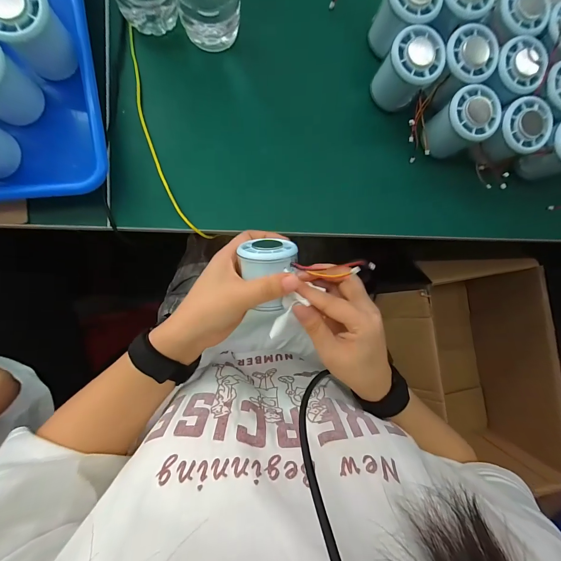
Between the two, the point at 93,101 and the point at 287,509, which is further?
the point at 93,101

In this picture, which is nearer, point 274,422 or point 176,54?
point 274,422

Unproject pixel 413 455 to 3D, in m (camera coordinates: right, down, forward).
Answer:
(0.108, 0.143, 0.226)

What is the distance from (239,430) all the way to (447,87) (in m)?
0.409

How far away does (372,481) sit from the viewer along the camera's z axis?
0.644 ft

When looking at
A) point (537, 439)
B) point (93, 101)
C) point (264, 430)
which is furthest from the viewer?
point (537, 439)

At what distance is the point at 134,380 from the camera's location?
29.9 centimetres

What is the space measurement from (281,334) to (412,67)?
333 millimetres

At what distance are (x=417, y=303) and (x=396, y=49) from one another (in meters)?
0.334

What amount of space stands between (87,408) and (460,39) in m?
0.535

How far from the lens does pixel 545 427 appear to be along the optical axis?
504mm

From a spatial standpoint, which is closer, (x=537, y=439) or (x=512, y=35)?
(x=512, y=35)

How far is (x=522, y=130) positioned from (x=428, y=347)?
0.310 metres

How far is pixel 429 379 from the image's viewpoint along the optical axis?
0.448 meters

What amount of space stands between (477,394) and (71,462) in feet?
2.487

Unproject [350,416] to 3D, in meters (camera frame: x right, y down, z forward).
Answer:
(0.063, 0.124, 0.252)

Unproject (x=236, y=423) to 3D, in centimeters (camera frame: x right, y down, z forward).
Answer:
(-3.7, 12.0, 23.3)

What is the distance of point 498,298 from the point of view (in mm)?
560

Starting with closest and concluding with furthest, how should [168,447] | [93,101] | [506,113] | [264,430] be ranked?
[168,447] → [264,430] → [93,101] → [506,113]

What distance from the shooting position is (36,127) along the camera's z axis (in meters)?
0.291

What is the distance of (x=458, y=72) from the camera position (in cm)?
28.9

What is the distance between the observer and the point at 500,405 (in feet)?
1.931

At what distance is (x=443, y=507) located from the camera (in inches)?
6.78
